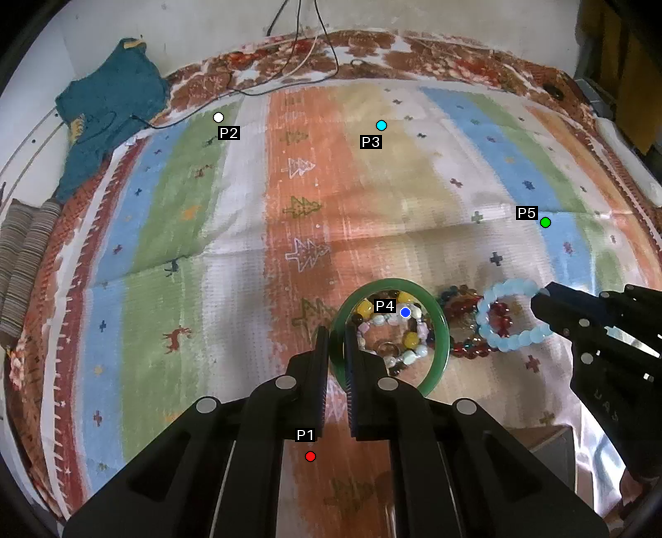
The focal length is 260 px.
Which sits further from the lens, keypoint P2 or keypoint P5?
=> Keypoint P2, by depth.
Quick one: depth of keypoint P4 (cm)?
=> Its depth is about 20.8 cm.
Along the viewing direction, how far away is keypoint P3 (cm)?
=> I'd say 34.8 cm.
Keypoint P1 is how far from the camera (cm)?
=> The camera is 15.5 cm from keypoint P1.
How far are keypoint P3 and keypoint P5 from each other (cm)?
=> Approximately 28.3 cm.
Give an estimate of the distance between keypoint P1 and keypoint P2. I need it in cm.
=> Close to 54.7 cm.
